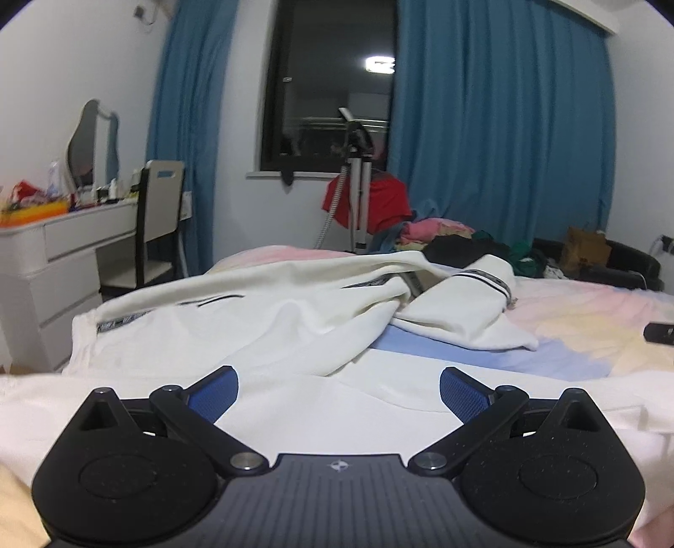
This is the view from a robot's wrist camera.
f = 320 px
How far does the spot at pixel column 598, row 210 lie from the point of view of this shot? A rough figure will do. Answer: 164 centimeters
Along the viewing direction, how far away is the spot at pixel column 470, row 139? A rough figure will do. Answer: 163 centimeters
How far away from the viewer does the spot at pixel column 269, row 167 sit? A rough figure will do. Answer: 192 centimeters
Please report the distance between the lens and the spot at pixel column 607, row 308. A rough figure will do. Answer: 58 centimeters
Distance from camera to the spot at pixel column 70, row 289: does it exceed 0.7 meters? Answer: Yes
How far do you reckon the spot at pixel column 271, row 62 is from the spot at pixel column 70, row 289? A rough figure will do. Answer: 182 centimeters
